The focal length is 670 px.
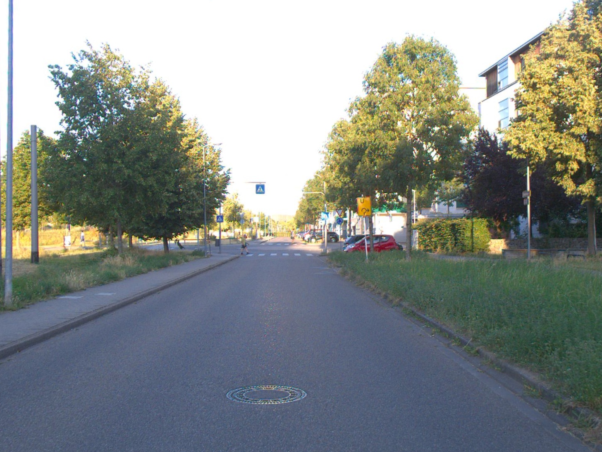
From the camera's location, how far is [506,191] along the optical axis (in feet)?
125

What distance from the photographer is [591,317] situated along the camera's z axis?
693 cm

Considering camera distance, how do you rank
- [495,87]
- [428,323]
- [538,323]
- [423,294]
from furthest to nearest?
1. [495,87]
2. [423,294]
3. [428,323]
4. [538,323]

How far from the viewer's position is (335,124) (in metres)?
38.1

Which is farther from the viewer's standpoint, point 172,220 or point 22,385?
point 172,220

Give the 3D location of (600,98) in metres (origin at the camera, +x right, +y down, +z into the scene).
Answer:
(11.84, -4.81, 26.31)

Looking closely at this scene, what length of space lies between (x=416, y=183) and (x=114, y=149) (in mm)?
11663

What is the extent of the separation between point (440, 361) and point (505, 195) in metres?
31.9

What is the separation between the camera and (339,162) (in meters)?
38.4

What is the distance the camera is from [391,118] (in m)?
24.8

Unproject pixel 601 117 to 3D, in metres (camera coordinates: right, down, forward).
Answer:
(11.62, -4.01, 25.75)

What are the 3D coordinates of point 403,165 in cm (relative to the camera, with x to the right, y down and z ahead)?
(370, -207, 2398)

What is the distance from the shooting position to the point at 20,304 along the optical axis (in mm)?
13659

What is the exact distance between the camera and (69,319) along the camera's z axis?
39.1 ft

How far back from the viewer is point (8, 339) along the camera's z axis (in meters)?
9.67

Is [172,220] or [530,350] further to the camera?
[172,220]

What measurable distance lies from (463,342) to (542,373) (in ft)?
8.09

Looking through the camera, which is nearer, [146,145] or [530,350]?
[530,350]

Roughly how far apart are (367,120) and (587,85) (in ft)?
27.1

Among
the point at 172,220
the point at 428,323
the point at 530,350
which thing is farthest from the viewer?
the point at 172,220

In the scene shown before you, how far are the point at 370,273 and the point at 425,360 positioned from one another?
10.3 metres

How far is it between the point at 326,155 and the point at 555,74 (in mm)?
13902

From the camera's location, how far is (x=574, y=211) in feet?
132
